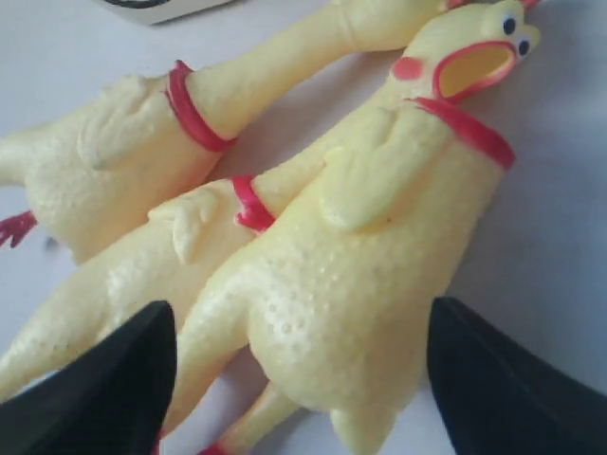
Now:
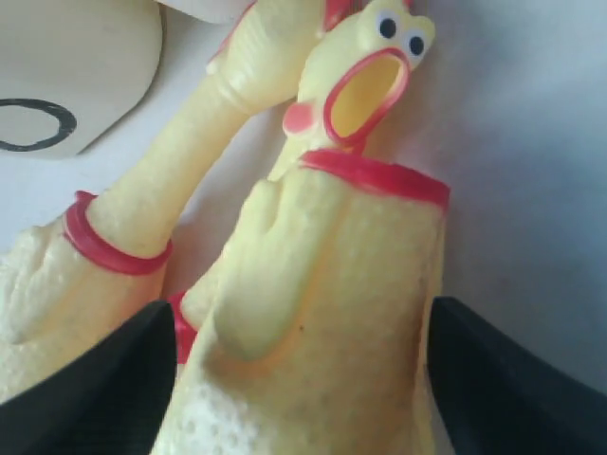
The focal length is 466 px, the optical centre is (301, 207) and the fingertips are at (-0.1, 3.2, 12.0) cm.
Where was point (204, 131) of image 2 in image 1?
[311, 49]
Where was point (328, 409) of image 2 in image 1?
[395, 277]
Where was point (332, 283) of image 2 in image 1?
[422, 198]
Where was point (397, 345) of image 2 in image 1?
[453, 254]
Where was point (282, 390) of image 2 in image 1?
[365, 255]
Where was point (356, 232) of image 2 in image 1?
[448, 168]
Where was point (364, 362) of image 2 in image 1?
[428, 257]
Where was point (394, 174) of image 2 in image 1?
[487, 137]
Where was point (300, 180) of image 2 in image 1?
[416, 116]
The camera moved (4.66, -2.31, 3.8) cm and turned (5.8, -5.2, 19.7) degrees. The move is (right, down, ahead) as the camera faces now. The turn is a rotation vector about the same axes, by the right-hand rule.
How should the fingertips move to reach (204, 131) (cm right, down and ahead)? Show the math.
Same point in image 1: (311, 49)
Lens distortion: small
Corrected for the turn = (311, 49) rotated by (-5.8, 5.2, -19.7) degrees = (307, 98)
Shift in x = 307 - 204 = 103 px
Pixels from centre = 307 - 301 = 6 px
Depth = (focal length · move right - pixels from centre · move ahead) / shift = (466 · 4.66 - 6 · 3.8) / 103 = (2171.56 - 22.8) / 103 = 2148.76 / 103 = 20.9 cm
Right of the camera = (x - centre x) · depth / focal length = (204 - 301) · 20.9 / 466 = -4.4 cm
Down from the camera = (y - centre y) · depth / focal length = (131 - 207) · 20.9 / 466 = -3.4 cm
Offset = (right, down, depth) - fingertips = (-4.4, -3.4, 20.9) - (-0.1, 3.2, 12.0) = (-4.3, -6.6, 8.9) cm
Between the fingers? no
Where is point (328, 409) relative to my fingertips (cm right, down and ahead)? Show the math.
Same point in image 1: (395, 277)
Lens distortion: small
Corrected for the turn = (395, 277) rotated by (-5.8, 5.2, -19.7) degrees = (469, 283)
Shift in x = 469 - 328 = 141 px
Pixels from centre = 469 - 301 = 168 px
Depth = (focal length · move right - pixels from centre · move ahead) / shift = (466 · 4.66 - 168 · 3.8) / 141 = (2171.56 - 638.4) / 141 = 1533.16 / 141 = 10.9 cm
Right of the camera = (x - centre x) · depth / focal length = (328 - 301) · 10.9 / 466 = 0.6 cm
Down from the camera = (y - centre y) · depth / focal length = (409 - 207) · 10.9 / 466 = 4.7 cm
Offset = (right, down, depth) - fingertips = (0.6, 4.7, 10.9) - (-0.1, 3.2, 12.0) = (0.7, 1.5, -1.1) cm
Between the fingers? yes
